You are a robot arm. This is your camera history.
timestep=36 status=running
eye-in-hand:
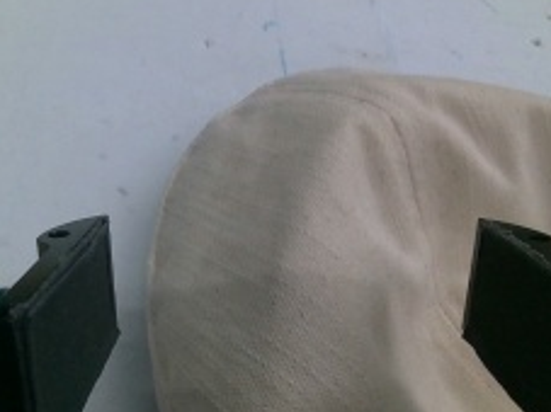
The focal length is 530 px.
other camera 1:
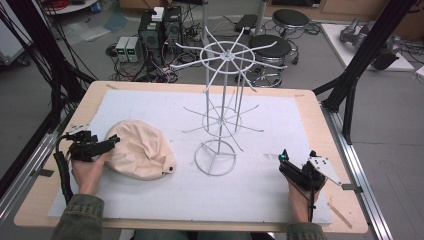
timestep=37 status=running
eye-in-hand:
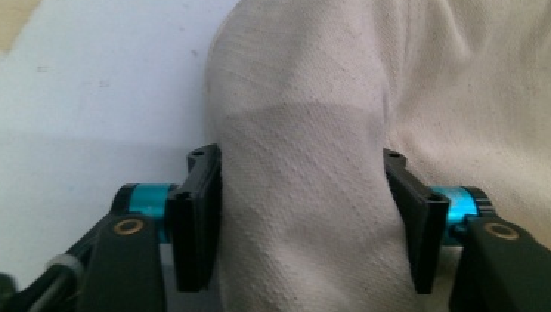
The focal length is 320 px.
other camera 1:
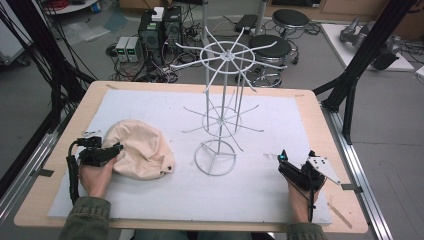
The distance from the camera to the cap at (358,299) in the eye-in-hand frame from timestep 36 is 10.2 centimetres.
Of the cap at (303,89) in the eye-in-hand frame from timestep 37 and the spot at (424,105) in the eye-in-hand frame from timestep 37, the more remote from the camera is the spot at (424,105) in the eye-in-hand frame from timestep 37.
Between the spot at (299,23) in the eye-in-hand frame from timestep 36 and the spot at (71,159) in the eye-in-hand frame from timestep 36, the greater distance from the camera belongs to the spot at (299,23) in the eye-in-hand frame from timestep 36.
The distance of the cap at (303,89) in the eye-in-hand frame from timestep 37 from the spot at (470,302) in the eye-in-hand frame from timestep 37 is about 5.6 centimetres.
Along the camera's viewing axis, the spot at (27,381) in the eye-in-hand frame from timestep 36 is 6.5 centimetres out.
